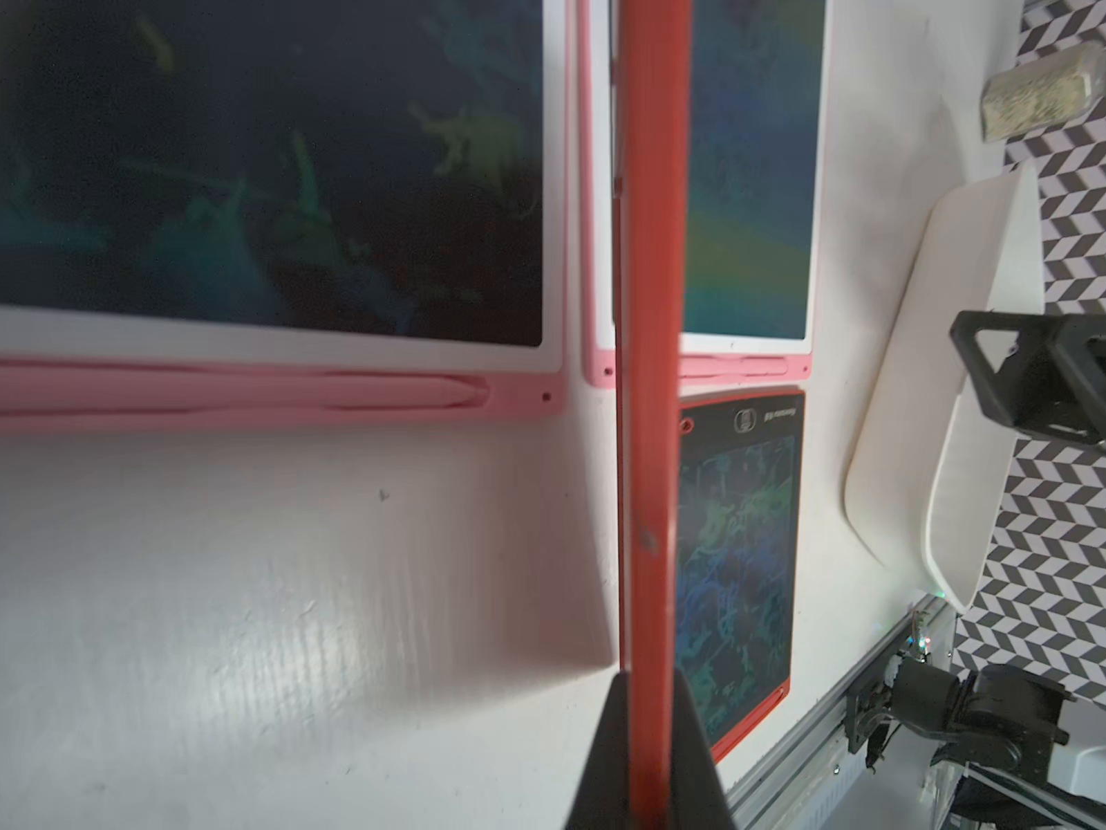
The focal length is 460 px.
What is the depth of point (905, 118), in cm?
39.0
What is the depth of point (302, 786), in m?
0.15
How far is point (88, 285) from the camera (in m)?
0.10
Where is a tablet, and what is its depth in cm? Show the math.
Pixel: (738, 499)
Endpoints: (725, 754), (742, 393)
Size in the image = √((742 - 725)² + (754 - 393)²) = 361 px
Actual size ≈ 22.2 cm
Depth = focal length · actual size / size in the image = 460 · 22.2 / 361 = 28.3 cm
